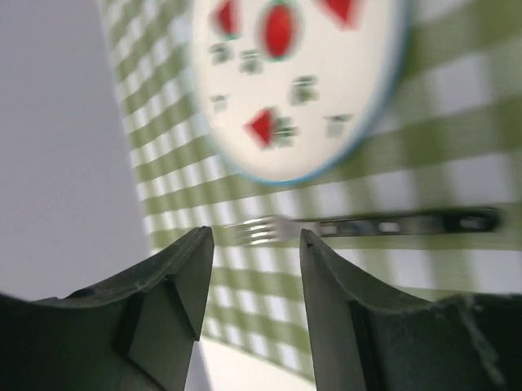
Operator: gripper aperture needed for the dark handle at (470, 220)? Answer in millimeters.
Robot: 12 millimeters
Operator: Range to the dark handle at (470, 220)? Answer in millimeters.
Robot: 165 millimeters
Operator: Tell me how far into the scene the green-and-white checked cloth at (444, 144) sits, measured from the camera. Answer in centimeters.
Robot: 17.1 centimeters
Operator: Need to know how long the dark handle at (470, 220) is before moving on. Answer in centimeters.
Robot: 11.4 centimeters
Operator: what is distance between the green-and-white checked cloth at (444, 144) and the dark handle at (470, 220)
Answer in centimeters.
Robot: 4.2 centimeters
